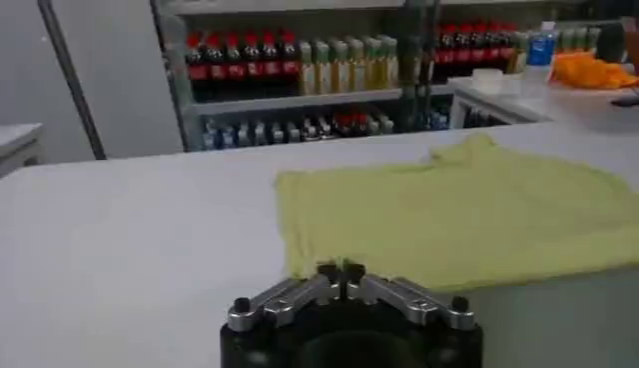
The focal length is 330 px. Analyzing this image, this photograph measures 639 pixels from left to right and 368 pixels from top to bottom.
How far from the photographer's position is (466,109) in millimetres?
1319

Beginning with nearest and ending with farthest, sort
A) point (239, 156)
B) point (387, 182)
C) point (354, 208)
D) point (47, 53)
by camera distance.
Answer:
1. point (354, 208)
2. point (387, 182)
3. point (239, 156)
4. point (47, 53)

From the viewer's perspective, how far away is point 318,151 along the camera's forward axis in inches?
26.36

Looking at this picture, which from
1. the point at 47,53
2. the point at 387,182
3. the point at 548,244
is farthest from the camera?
the point at 47,53

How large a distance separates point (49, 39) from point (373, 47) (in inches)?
63.39

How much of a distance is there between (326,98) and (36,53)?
151.9 cm

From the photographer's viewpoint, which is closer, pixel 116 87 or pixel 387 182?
pixel 387 182

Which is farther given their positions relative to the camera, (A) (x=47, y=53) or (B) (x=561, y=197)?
(A) (x=47, y=53)

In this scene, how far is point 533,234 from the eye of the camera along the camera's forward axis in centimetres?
39.9

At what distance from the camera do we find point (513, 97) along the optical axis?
1029 mm

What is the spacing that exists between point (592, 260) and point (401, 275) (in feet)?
0.696

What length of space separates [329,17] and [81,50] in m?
1.287

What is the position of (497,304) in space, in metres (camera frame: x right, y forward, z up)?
(0.171, 0.316, -0.112)

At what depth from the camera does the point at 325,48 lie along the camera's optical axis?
133.9cm

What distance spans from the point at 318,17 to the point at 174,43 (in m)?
0.708

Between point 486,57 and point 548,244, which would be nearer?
point 548,244

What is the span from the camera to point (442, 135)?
0.723 meters

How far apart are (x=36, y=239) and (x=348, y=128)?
1.189 meters

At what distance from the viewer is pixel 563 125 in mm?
768

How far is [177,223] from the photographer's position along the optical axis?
458 mm

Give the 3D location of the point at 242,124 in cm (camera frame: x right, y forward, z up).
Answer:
(-36.0, 151.2, 29.2)

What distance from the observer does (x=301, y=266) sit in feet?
1.216

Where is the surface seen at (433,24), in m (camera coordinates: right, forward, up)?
(0.429, 1.240, 0.619)
